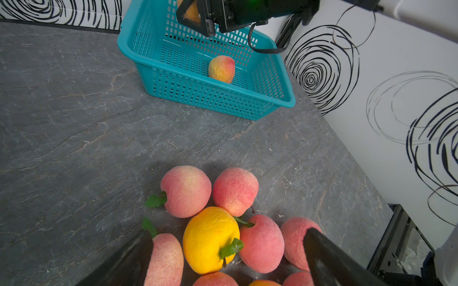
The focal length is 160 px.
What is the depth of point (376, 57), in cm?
50.7
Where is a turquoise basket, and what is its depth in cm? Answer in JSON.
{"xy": [213, 98], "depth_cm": 34.2}
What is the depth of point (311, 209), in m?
0.381
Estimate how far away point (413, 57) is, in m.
0.447
